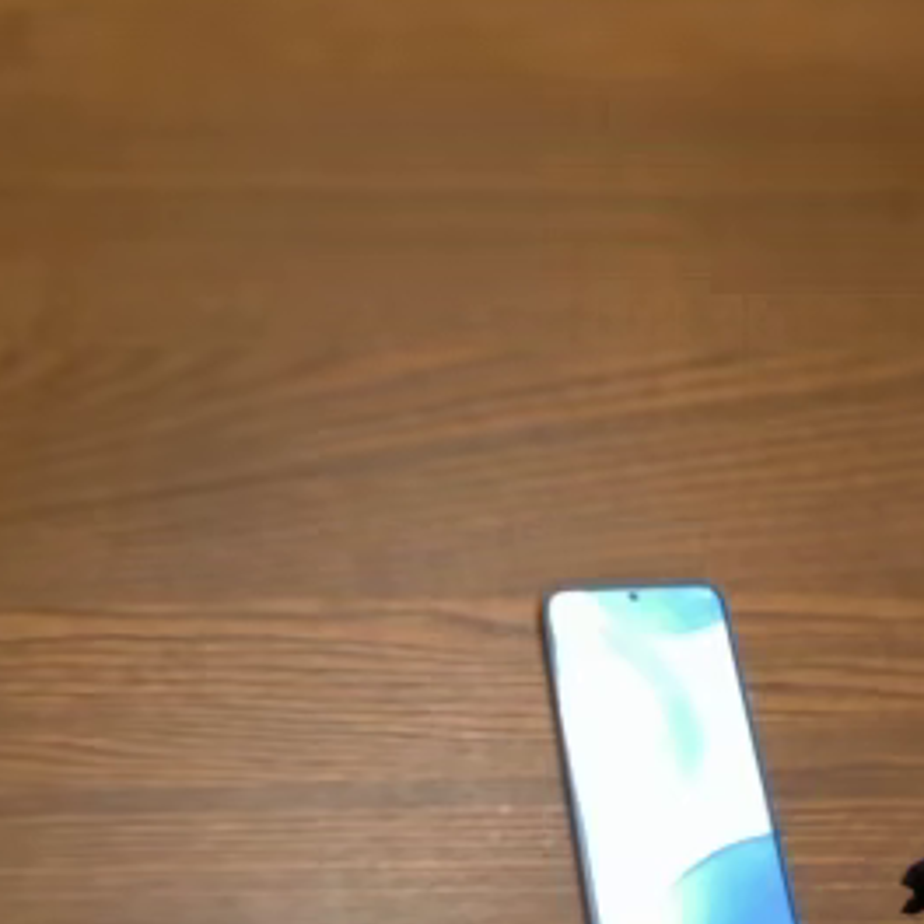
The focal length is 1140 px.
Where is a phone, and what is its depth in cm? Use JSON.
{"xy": [687, 887], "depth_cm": 41.7}
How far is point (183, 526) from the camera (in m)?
0.47
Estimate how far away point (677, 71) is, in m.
0.61
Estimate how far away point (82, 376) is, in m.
0.50
